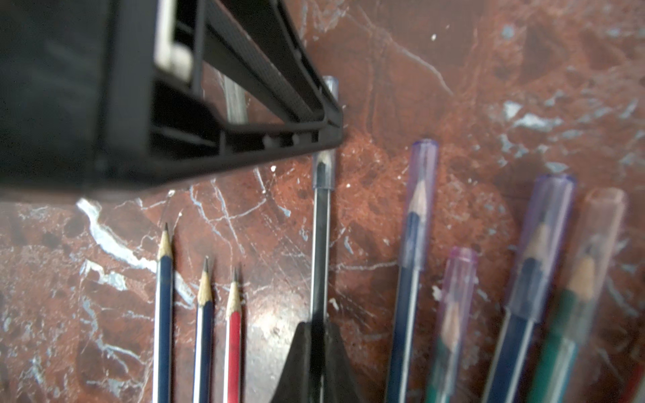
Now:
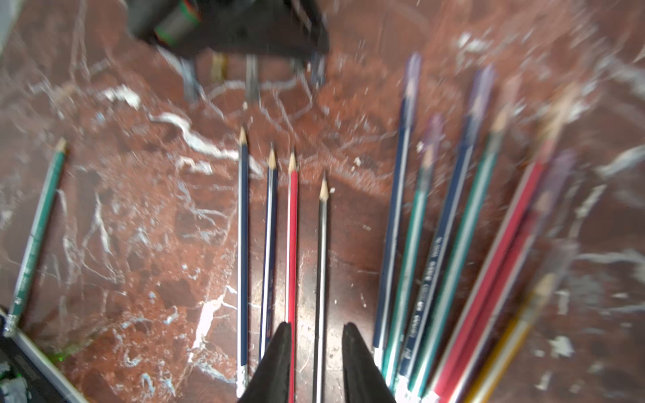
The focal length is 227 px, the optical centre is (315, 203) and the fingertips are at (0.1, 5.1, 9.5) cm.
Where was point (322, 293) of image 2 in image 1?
out of view
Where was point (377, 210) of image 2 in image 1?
[365, 392]
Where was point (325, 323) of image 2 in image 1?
out of view
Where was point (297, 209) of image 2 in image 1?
[240, 370]
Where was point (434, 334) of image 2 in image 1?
out of view
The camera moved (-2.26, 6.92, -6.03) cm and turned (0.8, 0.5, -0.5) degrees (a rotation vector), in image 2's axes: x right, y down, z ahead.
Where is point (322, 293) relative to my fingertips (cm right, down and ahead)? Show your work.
Match in image 1: out of view, so can't triangulate
Depth: about 15.1 cm
Right of the camera: about 0.5 cm
Down from the camera: about 5.6 cm
From the fingertips = (right, down, depth) - fingertips = (0.5, 5.6, 15.1) - (0.1, 5.1, 9.5) = (0.4, 0.5, 5.6) cm
If I closed now, would that point be between the fingertips? no
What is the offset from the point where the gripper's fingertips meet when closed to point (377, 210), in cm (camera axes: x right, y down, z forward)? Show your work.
Match in image 1: (365, 392)
Lens distortion: small
Without the rotation = (365, 392) rotated by (-0.8, -0.5, 0.5) degrees = (362, 397)
Shift in y = 397 - 210 = 187 px
Pixels from centre = 397 - 203 = 194 px
Depth = (focal length * move down - pixels from centre * move ahead) / shift = (227 * 6.92 - 194 * (-6.03)) / 187 = (1570.84 - (-1169.82)) / 187 = 2740.66 / 187 = 14.7 cm
Right of the camera = (x - centre x) * depth / focal length = (377 - 315) * 14.7 / 227 = 4.0 cm
Down from the camera = (y - centre y) * depth / focal length = (210 - 203) * 14.7 / 227 = 0.5 cm
From the fingertips = (right, down, depth) - fingertips = (4.0, 0.5, 14.7) - (0.1, 5.1, 9.5) = (3.9, -4.6, 5.2) cm
If I closed now, would that point be between the fingertips? no
